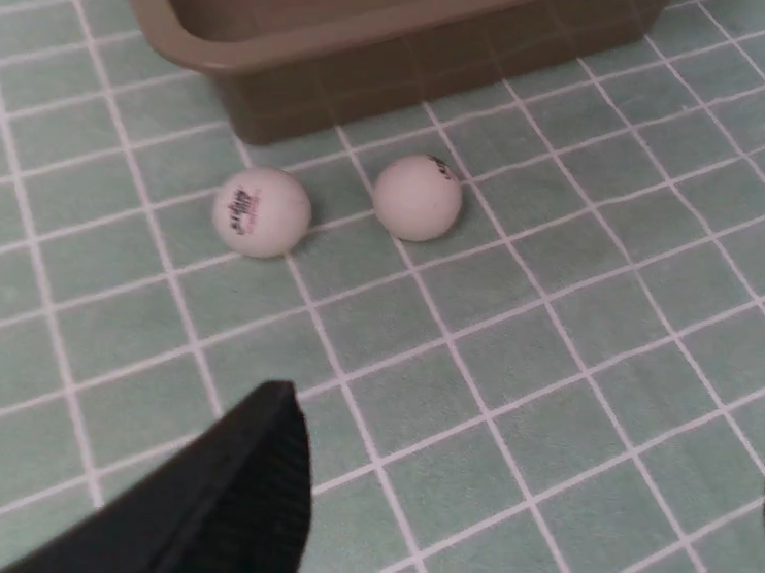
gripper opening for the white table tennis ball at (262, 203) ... 4 centimeters.
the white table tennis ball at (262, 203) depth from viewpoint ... 38 centimeters.
